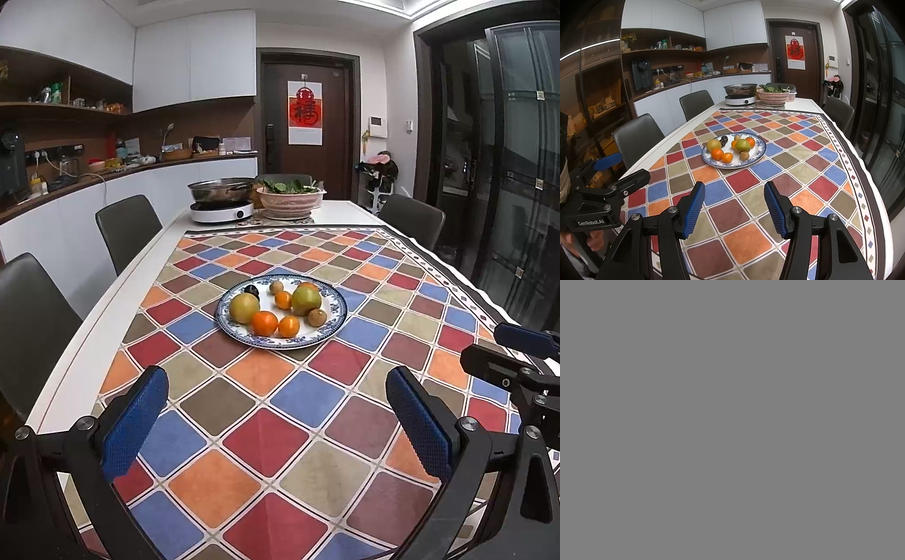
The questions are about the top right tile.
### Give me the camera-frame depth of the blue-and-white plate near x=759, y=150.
41.8cm.

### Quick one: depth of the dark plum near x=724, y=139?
49.1cm.

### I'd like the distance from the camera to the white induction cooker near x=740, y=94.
90.1cm.

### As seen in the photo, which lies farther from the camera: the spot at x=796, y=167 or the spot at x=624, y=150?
The spot at x=624, y=150.

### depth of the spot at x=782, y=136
50.4cm.

